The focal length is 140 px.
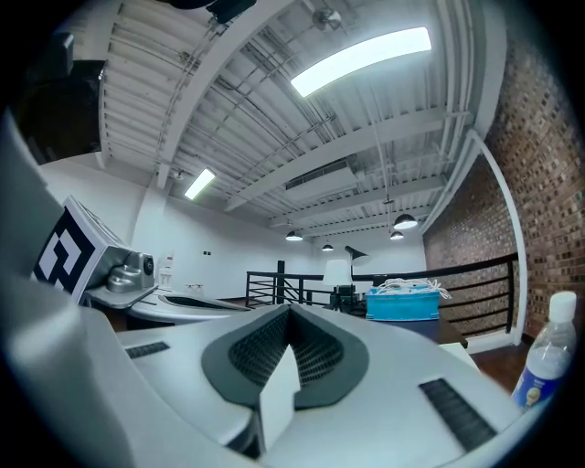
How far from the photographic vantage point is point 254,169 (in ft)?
7.903

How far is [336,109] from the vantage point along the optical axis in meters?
1.301

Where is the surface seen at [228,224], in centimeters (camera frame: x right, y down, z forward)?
(-178.0, -23.7, 366.8)

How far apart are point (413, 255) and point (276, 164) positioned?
496.8 centimetres

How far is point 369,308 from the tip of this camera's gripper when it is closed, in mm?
754

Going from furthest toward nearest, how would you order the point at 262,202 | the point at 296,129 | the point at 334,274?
the point at 262,202, the point at 296,129, the point at 334,274

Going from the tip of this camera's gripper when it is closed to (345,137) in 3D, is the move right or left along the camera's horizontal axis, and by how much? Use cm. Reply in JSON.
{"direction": "right", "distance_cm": 76.0}

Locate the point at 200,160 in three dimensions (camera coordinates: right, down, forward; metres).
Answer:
(-1.669, -1.322, 2.069)

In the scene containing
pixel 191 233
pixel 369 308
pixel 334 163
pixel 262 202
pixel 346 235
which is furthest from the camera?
pixel 346 235

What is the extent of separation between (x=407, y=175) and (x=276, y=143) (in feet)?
8.651

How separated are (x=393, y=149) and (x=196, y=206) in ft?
14.126

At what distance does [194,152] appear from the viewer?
1.869 metres

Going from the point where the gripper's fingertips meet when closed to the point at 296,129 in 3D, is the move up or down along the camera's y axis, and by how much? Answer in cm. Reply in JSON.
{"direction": "up", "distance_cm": 148.3}

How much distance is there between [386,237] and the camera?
433.8 centimetres

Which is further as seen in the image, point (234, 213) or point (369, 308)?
point (234, 213)

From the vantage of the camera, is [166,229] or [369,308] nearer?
[369,308]

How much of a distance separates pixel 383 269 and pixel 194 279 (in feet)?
18.774

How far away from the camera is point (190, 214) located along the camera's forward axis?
2905 millimetres

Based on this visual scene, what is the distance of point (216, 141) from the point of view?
5.708 ft

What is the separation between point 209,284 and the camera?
3032 millimetres

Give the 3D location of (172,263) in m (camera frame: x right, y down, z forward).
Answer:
(-2.590, 0.668, 2.383)

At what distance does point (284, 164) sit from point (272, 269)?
3.448 meters

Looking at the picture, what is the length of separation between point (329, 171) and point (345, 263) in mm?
1790

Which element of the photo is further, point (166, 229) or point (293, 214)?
point (293, 214)

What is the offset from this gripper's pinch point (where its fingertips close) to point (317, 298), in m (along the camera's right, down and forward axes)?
(0.995, 2.506, 4.913)

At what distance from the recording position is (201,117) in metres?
1.315

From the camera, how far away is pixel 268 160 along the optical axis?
2228mm
